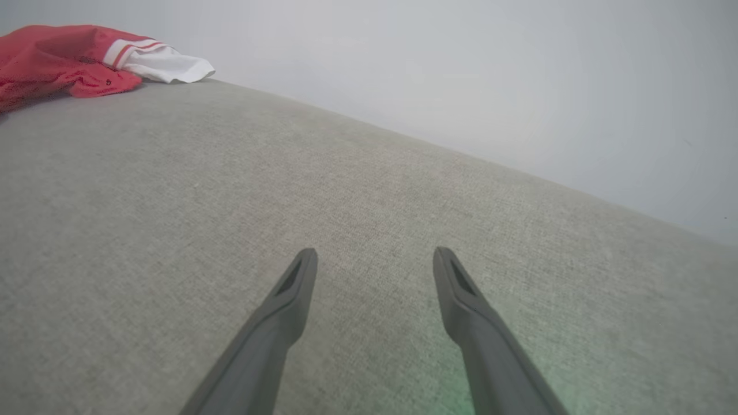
<question>So which is further, pixel column 667, row 213 or pixel column 435, row 148?
A. pixel column 667, row 213
B. pixel column 435, row 148</question>
<answer>A.</answer>
<question>Which one is closer to the lens, pixel column 219, row 30 or the garment at column 64, row 60, in this image?
A. the garment at column 64, row 60
B. pixel column 219, row 30</question>
<answer>A.</answer>
<question>Pixel column 97, row 296 closer than 2.4 inches to the lens?
A. No
B. Yes</question>
<answer>A.</answer>
<question>How far away from the viewer does the pale wall at column 461, row 69 sit?
A. 14 inches
B. 7 inches</question>
<answer>A.</answer>
<question>How much distance separates the camera from pixel column 551, row 93?
A. 13 inches
B. 4 inches
C. 7 inches
D. 2 inches</question>
<answer>A.</answer>
<question>Not the pixel distance, the real one: how far is the pale wall at column 461, row 69 from the garment at column 64, row 60?
A. 31 inches
B. 10 inches
C. 6 inches
D. 17 inches</question>
<answer>D.</answer>
<question>What depth would a depth sensor at the camera report for pixel column 573, row 177?
A. 57 inches
B. 14 inches
C. 28 inches
D. 117 inches</question>
<answer>B.</answer>
<question>How far is pixel column 491, row 74 from me, looking through this camera?
A. 29 inches
B. 13 inches
C. 135 inches
D. 63 inches</question>
<answer>B.</answer>
